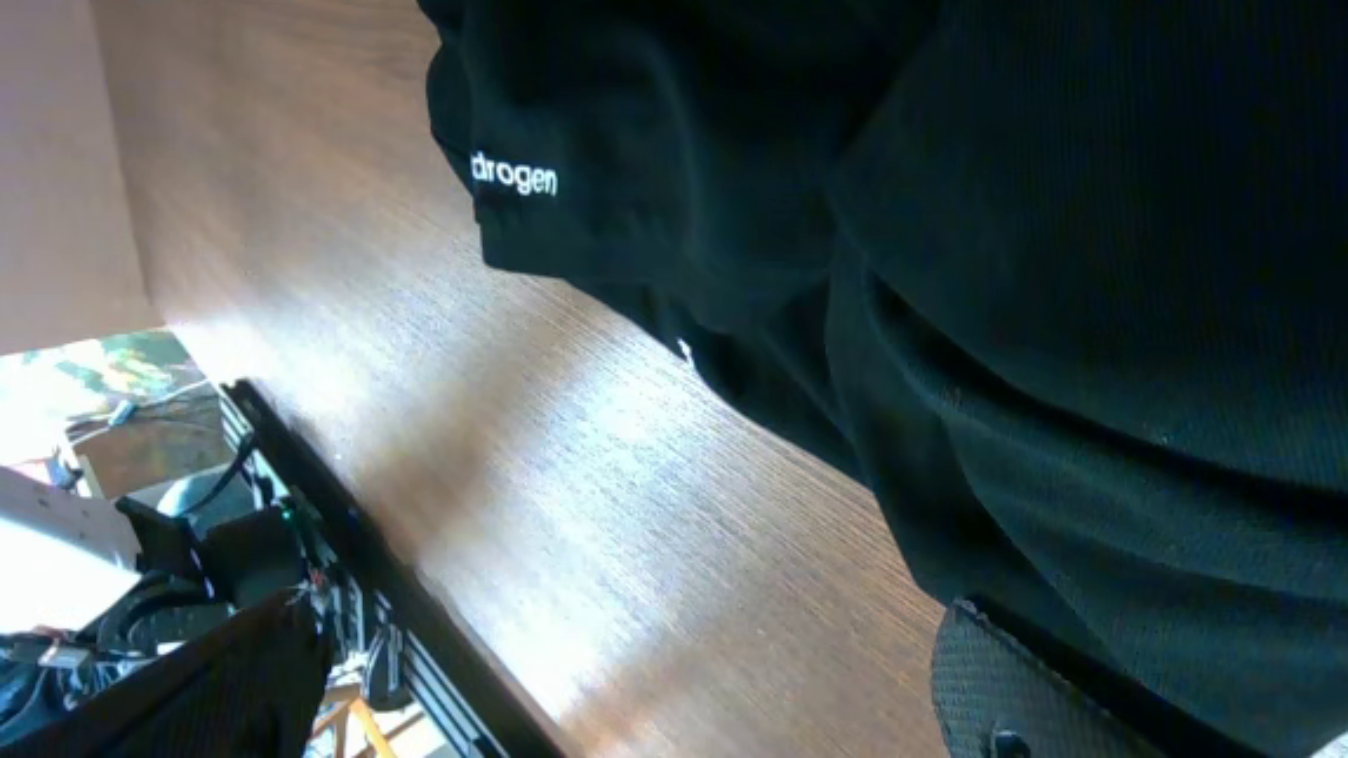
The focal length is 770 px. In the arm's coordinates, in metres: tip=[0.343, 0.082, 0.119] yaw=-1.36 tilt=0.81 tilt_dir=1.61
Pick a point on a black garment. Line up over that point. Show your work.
Black garment: pixel (968, 165)
Spot straight below the gripper: (946, 431)
Gap right in the image ≈ -0.003 m
Gap up in the image ≈ 0.052 m
Image right, in the arm's axes = (cos(yaw), sin(yaw)) = (cos(-1.36), sin(-1.36)) = (0.209, -0.978)
Image up, in the arm's axes = (-sin(yaw), cos(yaw)) = (0.978, 0.209)
Move = gap right × image right + gap up × image up = -0.003 × (0.209, -0.978) + 0.052 × (0.978, 0.209) = (0.050, 0.014) m
New position = tip + move = (0.343, 0.082) + (0.050, 0.014) = (0.393, 0.096) m
Length of the move = √(0.050² + 0.014²) = 0.052 m
Lined up already (within 0.02 m)? 0.052 ≥ 0.02, so no
